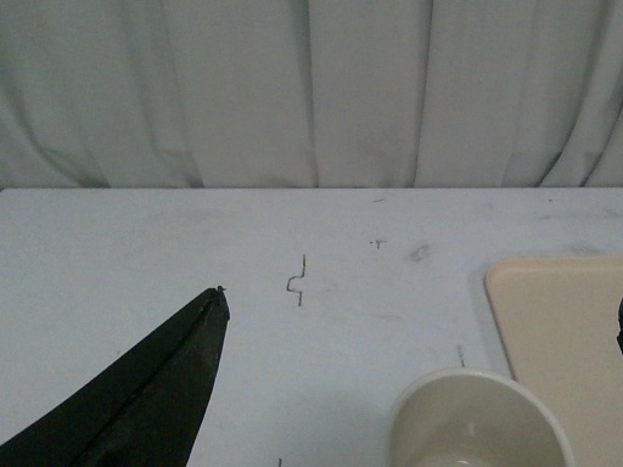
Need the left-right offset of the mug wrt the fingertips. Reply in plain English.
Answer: Approximately 5.8 centimeters to the right.
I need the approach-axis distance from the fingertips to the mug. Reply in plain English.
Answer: 10.9 centimeters.
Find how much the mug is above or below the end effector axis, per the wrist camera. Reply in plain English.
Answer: Looks like 21.0 centimeters down.
